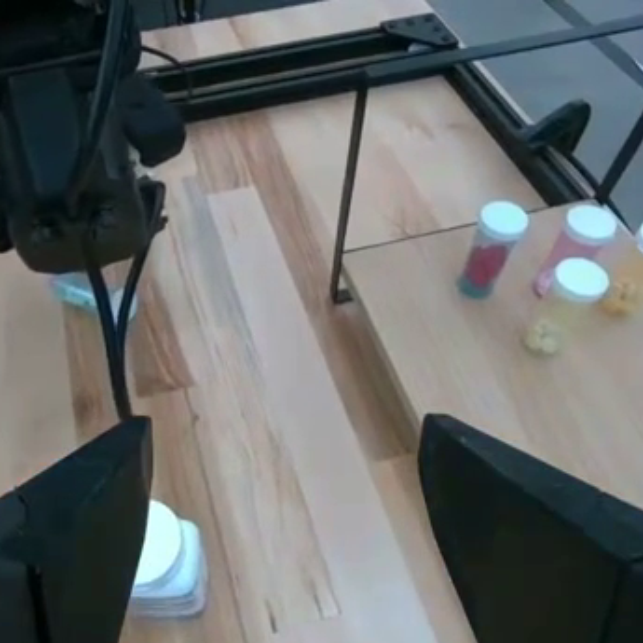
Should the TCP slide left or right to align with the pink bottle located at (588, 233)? right
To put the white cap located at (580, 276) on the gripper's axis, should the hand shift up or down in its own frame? down
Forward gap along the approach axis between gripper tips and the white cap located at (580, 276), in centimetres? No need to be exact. 21 cm
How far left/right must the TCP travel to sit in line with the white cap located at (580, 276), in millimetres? right 171 mm
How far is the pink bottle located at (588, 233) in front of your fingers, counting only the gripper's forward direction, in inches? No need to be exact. 9 in
